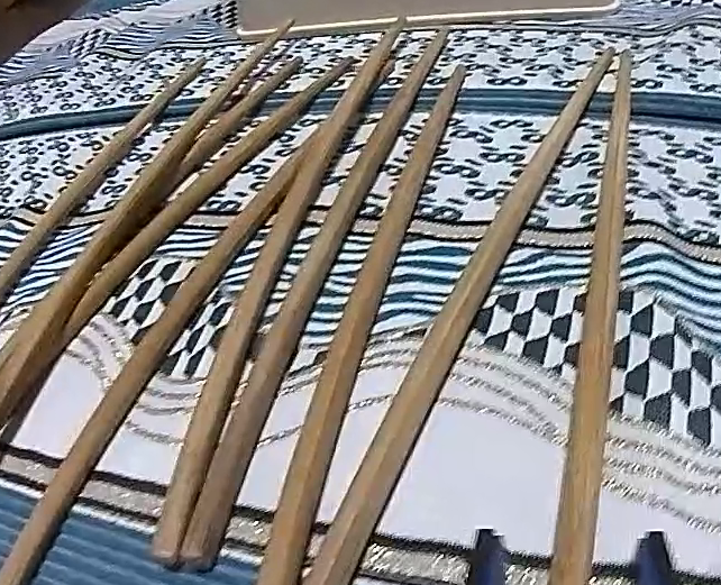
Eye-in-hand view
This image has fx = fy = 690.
1. What's the depth of the spot at pixel 548,490 in this frame? [cm]
13.1 centimetres
2. Tell me the distance from the viewpoint to the spot at pixel 411,413. [cm]
14.9 centimetres
3. How far away from the viewer does the spot at pixel 199,3 sit? [cm]
41.7 centimetres
4. Hey, which is nearer the camera, the spot at pixel 347,52 or the spot at pixel 535,221?
the spot at pixel 535,221
5. How far does the camera sit from the spot at pixel 586,422? [cm]
13.7 centimetres
6. What's the z-distance of the spot at pixel 657,506 from the camera? [cm]
12.2 centimetres
7. How far is the spot at pixel 657,506 to the spot at pixel 535,221? [cm]
9.4 centimetres
